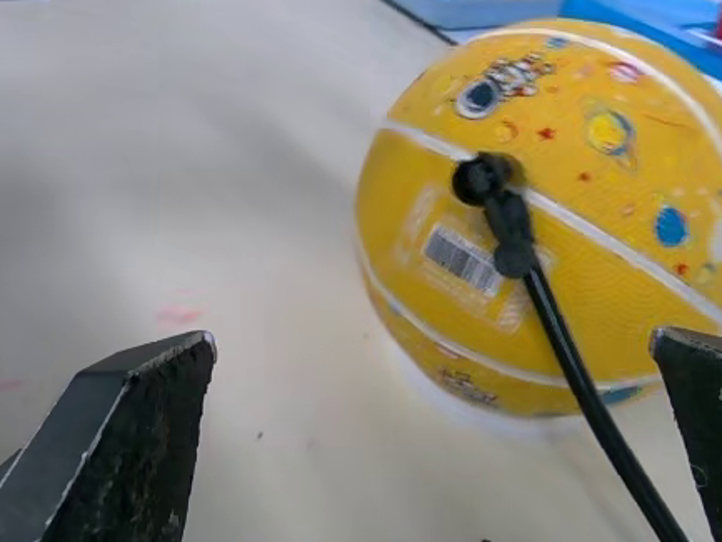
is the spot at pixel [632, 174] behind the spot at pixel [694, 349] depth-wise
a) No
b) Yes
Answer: b
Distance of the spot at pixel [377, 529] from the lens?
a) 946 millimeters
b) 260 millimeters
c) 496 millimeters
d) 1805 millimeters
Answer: b
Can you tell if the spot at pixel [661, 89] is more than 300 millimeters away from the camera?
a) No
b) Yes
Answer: a
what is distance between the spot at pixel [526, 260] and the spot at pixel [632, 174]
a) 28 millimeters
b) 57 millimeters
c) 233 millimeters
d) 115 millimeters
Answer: b
